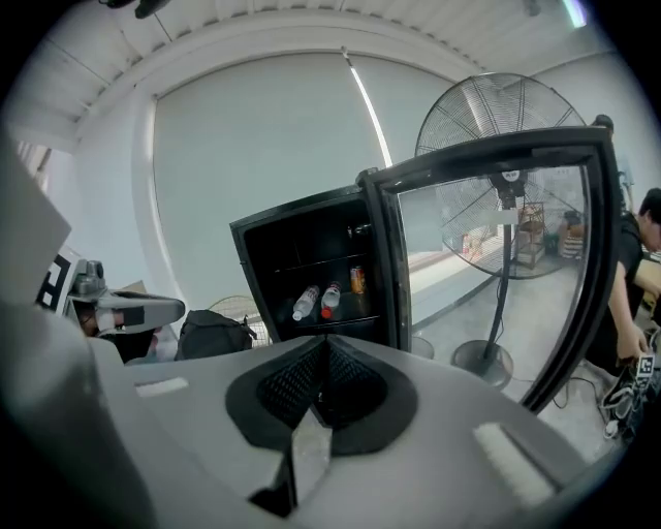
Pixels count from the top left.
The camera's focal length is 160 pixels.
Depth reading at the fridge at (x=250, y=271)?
39.5 cm
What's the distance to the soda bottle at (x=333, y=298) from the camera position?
58.6 cm
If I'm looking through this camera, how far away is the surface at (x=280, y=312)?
48.2 cm
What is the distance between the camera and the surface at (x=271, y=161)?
87.5 cm
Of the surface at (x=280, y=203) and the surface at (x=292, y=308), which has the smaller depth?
the surface at (x=292, y=308)
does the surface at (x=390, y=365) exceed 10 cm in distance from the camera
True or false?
false
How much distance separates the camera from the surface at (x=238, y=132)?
78.7 cm
